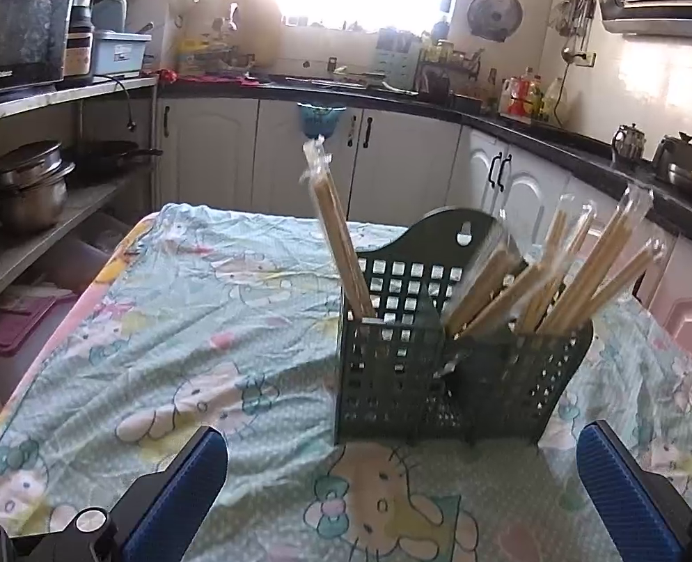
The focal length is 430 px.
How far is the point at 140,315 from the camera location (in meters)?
0.408

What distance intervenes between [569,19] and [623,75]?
582 mm

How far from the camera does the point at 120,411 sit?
29.1 cm

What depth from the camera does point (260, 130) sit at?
160.2 centimetres

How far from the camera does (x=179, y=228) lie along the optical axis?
1.957 ft

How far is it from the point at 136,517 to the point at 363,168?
5.643 feet

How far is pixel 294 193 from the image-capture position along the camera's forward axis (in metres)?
1.742

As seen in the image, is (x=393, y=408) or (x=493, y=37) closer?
(x=393, y=408)

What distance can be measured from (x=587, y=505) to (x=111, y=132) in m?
1.897

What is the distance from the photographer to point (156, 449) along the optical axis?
26.8 cm

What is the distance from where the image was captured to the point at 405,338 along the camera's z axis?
0.856 feet

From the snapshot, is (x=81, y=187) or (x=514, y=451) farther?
(x=81, y=187)

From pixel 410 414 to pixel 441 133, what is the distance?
1.566m

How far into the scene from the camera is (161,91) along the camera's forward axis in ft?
4.845

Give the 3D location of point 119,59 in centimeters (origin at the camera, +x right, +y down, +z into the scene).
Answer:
(-79.7, -76.7, 118.8)

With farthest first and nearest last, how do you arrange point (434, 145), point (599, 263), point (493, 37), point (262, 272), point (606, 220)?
point (493, 37), point (434, 145), point (606, 220), point (262, 272), point (599, 263)

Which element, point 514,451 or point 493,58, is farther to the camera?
point 493,58

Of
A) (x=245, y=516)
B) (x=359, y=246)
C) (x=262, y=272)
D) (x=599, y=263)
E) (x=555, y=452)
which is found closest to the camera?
(x=245, y=516)

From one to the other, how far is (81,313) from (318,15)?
81.19 inches

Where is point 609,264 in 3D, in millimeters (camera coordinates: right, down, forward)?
(176, -14, 251)

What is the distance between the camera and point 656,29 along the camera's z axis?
41.20 inches

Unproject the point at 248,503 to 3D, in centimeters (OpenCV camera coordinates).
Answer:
(-6.4, 13.6, 23.7)

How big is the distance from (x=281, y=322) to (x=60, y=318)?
0.777 meters
